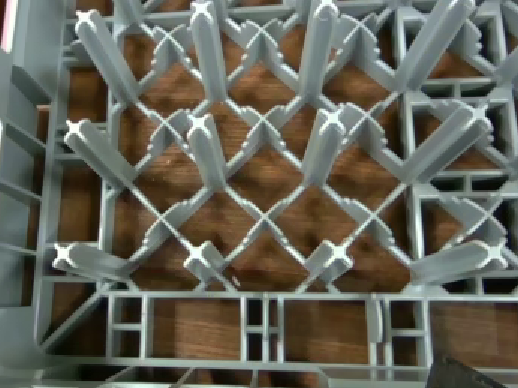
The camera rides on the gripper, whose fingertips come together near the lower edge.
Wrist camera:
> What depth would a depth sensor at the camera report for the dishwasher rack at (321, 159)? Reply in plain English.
In this image, the depth of the dishwasher rack at (321, 159) is roughly 21.8 centimeters.
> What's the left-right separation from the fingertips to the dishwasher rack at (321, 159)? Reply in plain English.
The side offset from the fingertips to the dishwasher rack at (321, 159) works out to 5.6 centimeters to the right.
